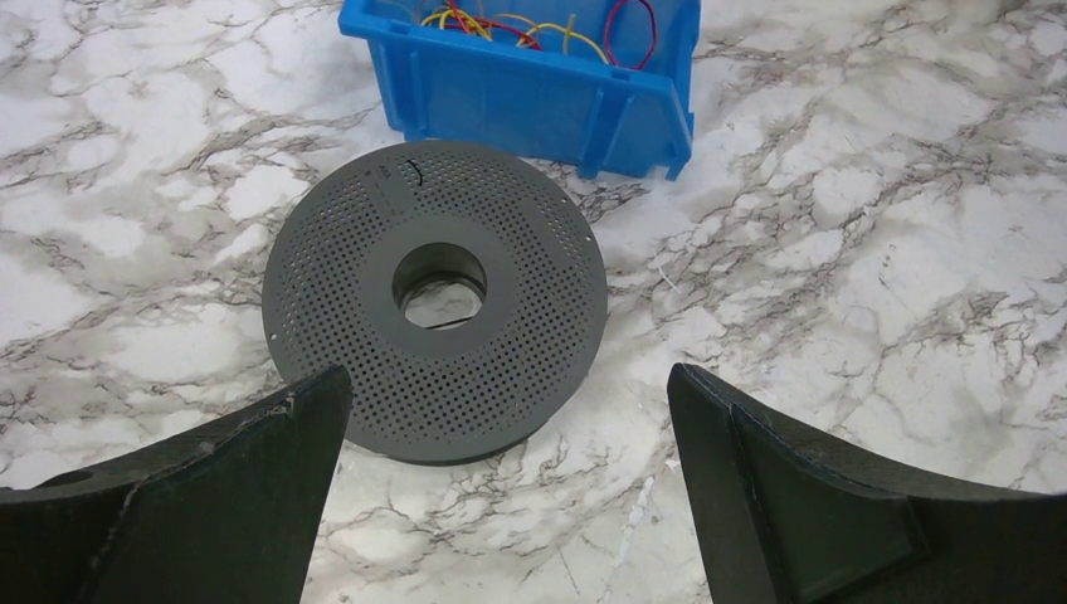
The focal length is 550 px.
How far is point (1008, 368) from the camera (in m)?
0.421
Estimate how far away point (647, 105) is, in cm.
34.8
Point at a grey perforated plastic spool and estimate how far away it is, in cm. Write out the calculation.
Position in the image: (461, 386)
Edges: (317, 186), (558, 409)
Size in the image = √((558 - 317)² + (409 - 186)²) = 328 px
Physical size ≈ 19.7 cm
Distance from the camera = focal length × physical size / size in the image = 550 × 19.7 / 328 = 33.0 cm
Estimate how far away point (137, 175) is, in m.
0.392
